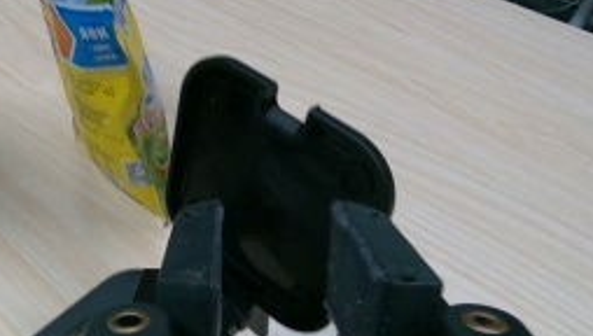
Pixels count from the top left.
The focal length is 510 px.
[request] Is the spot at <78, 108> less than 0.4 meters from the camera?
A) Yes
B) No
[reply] A
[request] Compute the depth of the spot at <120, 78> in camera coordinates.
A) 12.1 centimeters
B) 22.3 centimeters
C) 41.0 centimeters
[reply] B
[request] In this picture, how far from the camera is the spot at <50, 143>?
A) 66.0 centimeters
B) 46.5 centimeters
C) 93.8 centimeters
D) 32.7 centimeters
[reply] D
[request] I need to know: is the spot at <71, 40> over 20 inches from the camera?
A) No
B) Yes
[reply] A
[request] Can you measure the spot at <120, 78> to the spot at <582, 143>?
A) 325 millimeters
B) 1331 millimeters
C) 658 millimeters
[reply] A
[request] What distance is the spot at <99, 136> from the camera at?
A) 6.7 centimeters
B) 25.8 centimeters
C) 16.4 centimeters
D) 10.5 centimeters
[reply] B
